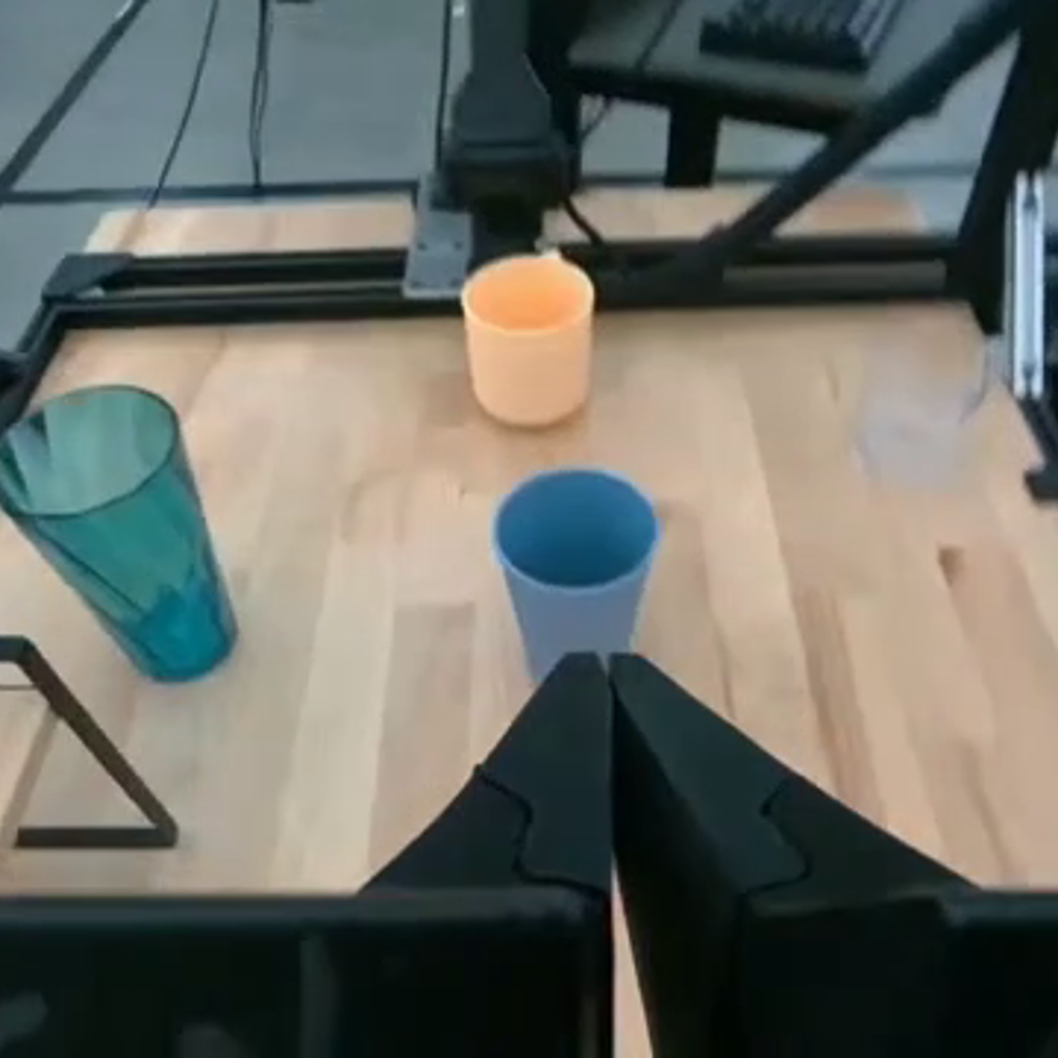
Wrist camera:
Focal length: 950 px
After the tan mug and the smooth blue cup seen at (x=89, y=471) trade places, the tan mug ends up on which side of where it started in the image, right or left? left
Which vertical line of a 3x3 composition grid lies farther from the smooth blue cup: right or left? right
